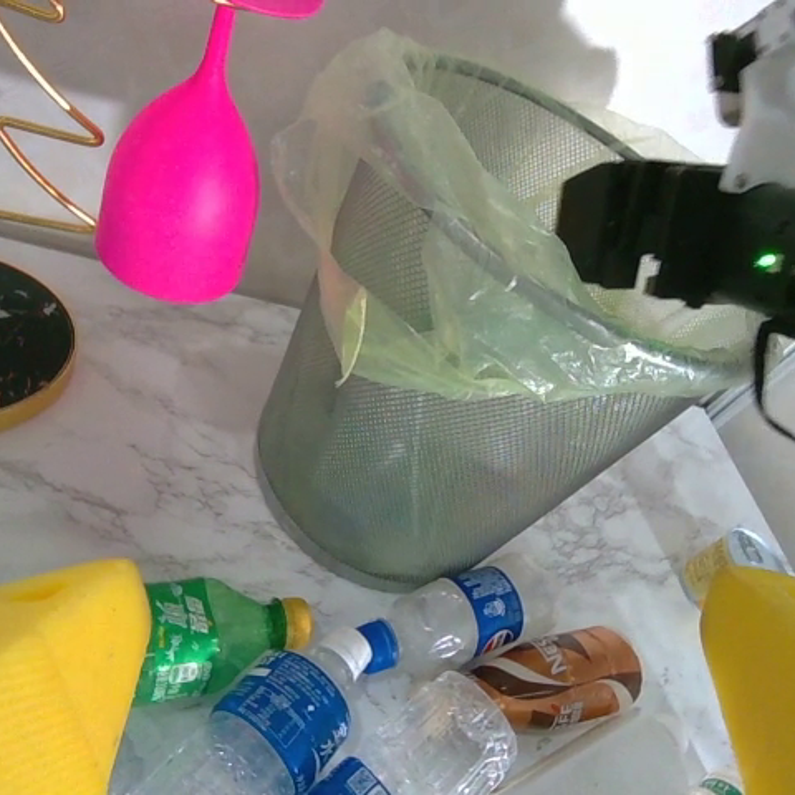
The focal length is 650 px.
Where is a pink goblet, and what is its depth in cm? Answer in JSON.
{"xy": [173, 183], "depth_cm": 31.6}
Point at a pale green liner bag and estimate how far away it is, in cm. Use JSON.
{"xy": [454, 315], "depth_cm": 27.0}
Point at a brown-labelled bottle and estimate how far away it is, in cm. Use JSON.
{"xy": [554, 679], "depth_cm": 42.1}
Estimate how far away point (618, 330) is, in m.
0.264
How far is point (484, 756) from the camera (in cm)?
34.5
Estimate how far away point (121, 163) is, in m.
0.322
